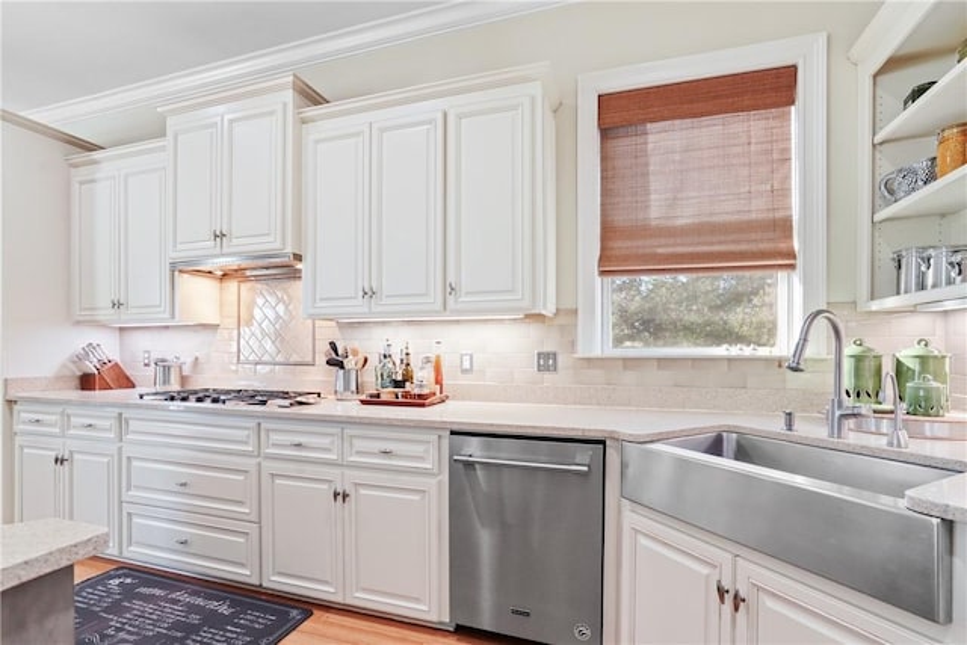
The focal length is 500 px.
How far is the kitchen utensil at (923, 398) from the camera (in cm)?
179.4
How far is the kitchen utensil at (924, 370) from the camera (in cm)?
187.9
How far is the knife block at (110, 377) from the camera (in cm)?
336.5
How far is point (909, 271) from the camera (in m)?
1.872
